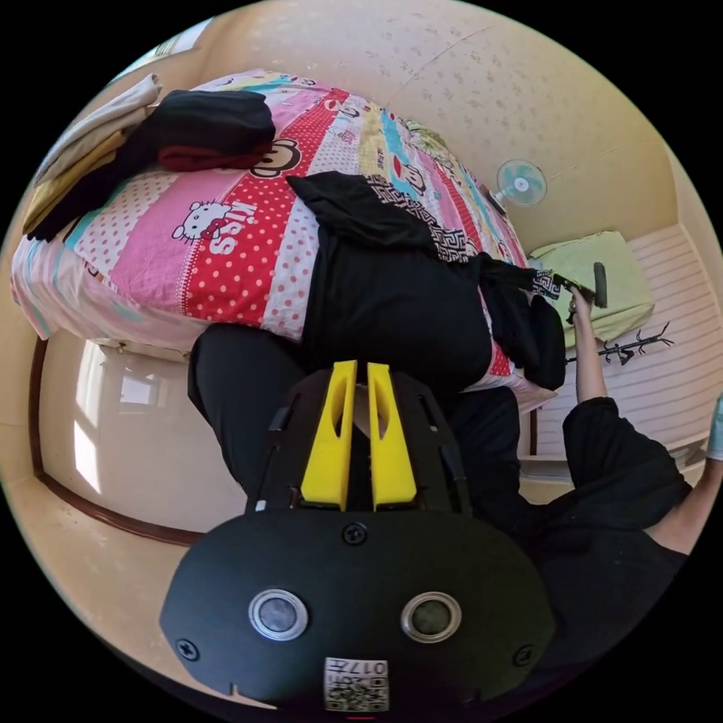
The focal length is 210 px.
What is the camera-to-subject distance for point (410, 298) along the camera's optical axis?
0.401 metres

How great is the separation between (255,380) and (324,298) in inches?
6.40

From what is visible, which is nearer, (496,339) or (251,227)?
(251,227)

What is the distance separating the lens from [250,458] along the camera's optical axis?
0.233 m

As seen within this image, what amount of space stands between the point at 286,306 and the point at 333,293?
7.7 centimetres

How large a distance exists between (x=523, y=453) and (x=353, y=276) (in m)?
2.936

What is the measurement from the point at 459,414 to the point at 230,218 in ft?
2.628

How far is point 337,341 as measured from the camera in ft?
1.169

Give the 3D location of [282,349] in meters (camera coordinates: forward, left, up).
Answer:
(0.325, 0.135, 0.034)

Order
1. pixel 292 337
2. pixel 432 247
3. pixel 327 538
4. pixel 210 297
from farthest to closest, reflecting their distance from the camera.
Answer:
pixel 432 247 > pixel 292 337 > pixel 210 297 > pixel 327 538

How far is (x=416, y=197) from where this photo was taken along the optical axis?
60.0 cm

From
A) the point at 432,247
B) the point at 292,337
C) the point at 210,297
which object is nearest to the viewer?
the point at 210,297

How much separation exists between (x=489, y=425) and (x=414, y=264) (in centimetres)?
53.6

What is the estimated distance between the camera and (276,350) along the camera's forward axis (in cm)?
31.2

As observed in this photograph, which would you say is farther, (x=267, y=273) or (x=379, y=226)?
(x=379, y=226)

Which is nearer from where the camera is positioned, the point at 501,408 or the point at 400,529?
the point at 400,529

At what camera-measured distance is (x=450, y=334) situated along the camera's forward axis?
463 millimetres

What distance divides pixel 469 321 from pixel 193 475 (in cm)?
111.3

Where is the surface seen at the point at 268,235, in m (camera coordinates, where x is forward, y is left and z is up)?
(0.276, 0.154, 0.214)

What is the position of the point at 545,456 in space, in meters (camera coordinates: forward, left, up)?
(1.596, -1.844, -0.886)

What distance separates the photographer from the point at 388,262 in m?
0.397

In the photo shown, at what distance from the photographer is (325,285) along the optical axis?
0.317 metres

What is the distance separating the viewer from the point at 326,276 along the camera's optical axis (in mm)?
316
